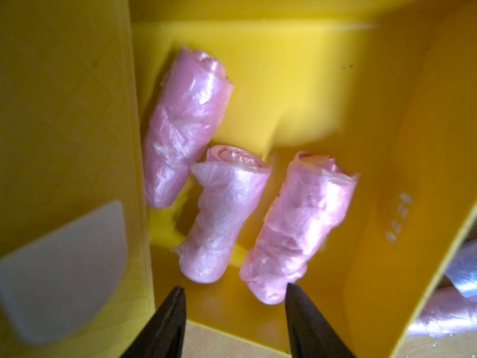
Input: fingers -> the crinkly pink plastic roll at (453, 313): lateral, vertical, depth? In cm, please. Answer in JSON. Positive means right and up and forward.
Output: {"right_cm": 21.3, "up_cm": -10.6, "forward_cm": 5.6}
